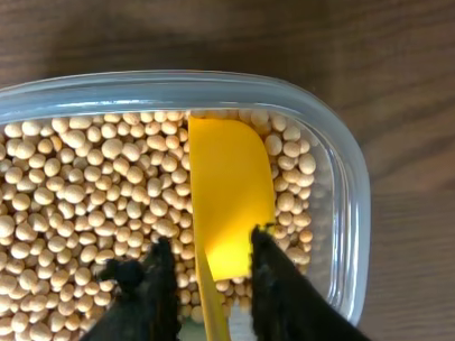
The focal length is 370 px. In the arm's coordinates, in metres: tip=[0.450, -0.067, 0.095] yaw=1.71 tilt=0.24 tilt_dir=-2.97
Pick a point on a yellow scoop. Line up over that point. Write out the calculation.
Yellow scoop: pixel (232, 185)
Spot straight below the gripper: (201, 217)
Gap right in the picture ≈ 0.011 m
Gap up in the picture ≈ 0.011 m
Picture right, in the arm's axes = (cos(yaw), sin(yaw)) = (cos(1.71), sin(1.71)) = (-0.139, 0.990)
Picture up, in the arm's axes = (-sin(yaw), cos(yaw)) = (-0.990, -0.139)
Move = gap right × picture right + gap up × picture up = 0.011 × (-0.139, 0.990) + 0.011 × (-0.990, -0.139) = (-0.012, 0.009) m
Target = tip + move = (0.450, -0.067) + (-0.012, 0.009) = (0.438, -0.058) m
Distance to move = √((-0.012)² + 0.009²) = 0.015 m
Lined up before moving (within 0.02 m)? 0.015 < 0.02, so yes
